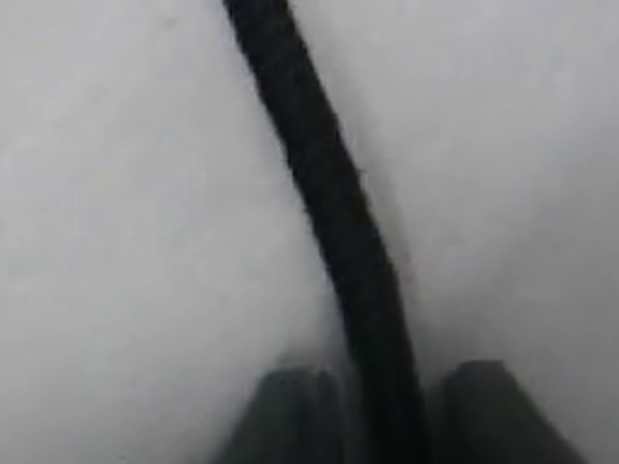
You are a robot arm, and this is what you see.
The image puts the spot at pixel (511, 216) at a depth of 118 millimetres.
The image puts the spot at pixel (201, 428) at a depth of 123 millimetres.
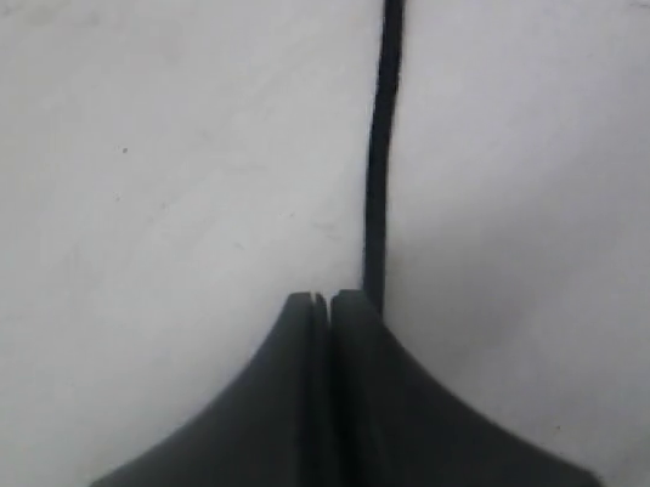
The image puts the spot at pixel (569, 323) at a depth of 171 millimetres.
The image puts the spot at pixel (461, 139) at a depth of 176 millimetres.
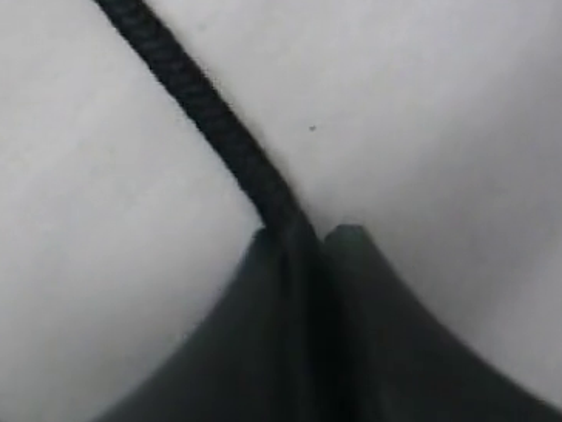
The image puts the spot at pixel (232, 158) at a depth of 123 millimetres.
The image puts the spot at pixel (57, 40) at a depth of 124 millimetres.
